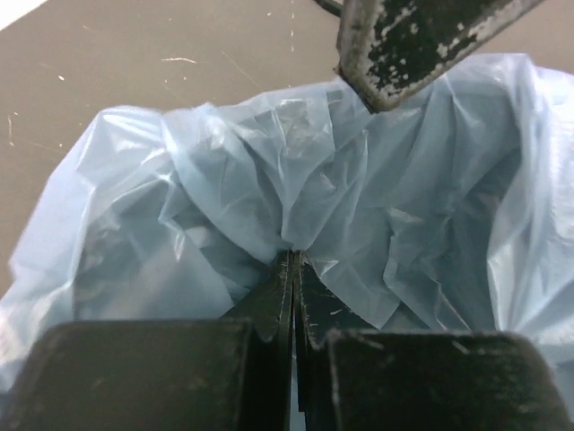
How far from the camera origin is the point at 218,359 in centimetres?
3.2

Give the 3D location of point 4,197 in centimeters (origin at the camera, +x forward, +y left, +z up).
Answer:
(34.7, 28.8, 1.8)

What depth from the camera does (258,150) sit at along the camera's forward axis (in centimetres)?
14.7

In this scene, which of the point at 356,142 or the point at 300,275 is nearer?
the point at 300,275

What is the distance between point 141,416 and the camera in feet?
0.10

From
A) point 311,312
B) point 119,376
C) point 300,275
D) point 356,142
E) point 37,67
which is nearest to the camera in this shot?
point 119,376

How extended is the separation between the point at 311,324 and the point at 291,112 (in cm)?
9.9

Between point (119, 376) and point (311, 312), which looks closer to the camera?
point (119, 376)

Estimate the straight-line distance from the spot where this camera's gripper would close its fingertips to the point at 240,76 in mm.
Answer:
300

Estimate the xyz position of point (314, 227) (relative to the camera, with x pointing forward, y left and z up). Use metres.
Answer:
(0.163, -0.011, -0.005)

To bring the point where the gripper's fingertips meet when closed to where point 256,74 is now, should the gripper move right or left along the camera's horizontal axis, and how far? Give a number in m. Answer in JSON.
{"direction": "left", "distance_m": 0.039}

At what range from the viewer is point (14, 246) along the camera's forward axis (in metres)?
0.33

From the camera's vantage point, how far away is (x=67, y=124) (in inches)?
14.73

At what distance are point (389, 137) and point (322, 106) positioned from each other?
1.37 inches

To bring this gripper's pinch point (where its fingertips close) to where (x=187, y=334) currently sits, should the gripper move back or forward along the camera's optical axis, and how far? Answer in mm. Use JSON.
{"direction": "back", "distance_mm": 116}

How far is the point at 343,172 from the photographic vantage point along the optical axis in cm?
16.2

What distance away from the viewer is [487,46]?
391 mm

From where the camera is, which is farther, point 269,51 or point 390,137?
point 269,51

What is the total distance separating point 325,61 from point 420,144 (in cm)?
26.8

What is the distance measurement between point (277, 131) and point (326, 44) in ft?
0.99

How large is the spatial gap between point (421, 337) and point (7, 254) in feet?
1.34

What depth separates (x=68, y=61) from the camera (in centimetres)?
40.3

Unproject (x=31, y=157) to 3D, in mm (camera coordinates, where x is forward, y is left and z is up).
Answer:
(362, 271, 61)

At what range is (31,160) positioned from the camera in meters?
0.36

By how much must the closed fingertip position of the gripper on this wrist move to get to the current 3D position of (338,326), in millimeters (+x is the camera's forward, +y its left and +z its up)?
(-115, -4, 8)

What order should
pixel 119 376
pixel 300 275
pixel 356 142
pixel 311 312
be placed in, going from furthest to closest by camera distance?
pixel 356 142
pixel 300 275
pixel 311 312
pixel 119 376

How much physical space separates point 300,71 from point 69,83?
262 mm
